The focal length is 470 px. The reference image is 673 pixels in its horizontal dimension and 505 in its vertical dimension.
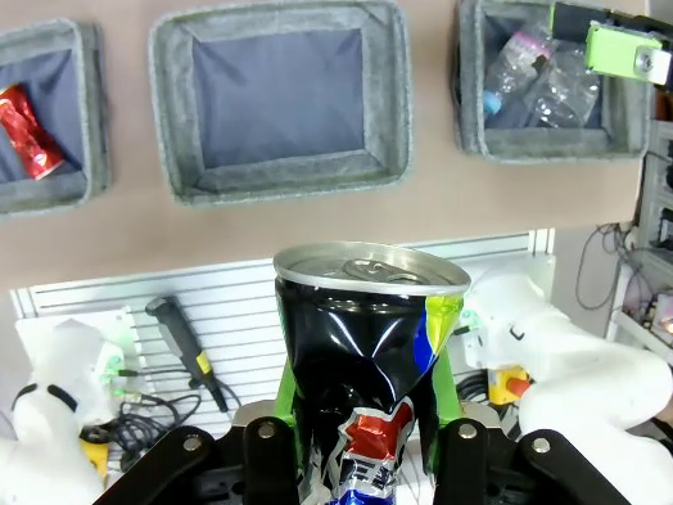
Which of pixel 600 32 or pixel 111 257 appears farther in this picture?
pixel 111 257

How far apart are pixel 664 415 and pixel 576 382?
176.1cm

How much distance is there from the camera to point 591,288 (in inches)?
72.91

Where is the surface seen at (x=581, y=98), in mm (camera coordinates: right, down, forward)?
(356, -226, 593)

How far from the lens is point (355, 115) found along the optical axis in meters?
0.575

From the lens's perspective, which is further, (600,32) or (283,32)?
(283,32)

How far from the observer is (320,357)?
11.1 cm

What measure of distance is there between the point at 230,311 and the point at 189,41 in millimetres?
476

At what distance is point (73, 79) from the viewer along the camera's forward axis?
0.495 m

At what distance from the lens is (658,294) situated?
6.396ft

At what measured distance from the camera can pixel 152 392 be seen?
2.698ft

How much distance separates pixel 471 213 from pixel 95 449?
0.856 meters

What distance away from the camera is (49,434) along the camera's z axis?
1.693 feet

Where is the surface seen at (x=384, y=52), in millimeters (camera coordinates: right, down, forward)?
(58, -243, 530)

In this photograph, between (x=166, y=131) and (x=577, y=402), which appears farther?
(x=577, y=402)

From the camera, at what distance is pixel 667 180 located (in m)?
1.548

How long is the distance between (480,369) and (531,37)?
0.650 meters
